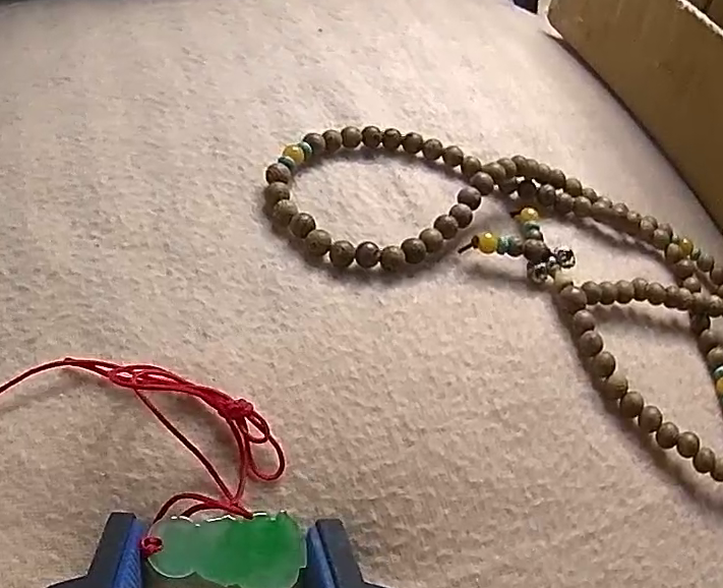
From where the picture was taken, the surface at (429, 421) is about 14 cm away.
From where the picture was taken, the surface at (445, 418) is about 14 cm away.
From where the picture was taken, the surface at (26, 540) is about 10 cm away.
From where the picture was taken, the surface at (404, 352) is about 15 cm away.
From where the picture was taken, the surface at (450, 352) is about 15 cm away.
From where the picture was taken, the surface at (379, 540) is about 12 cm away.
